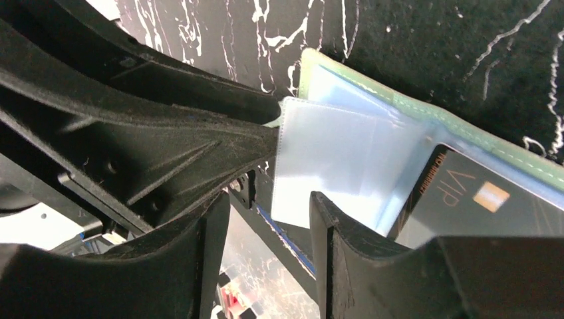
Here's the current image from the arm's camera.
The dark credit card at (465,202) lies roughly 8.9 centimeters from the fingertips.
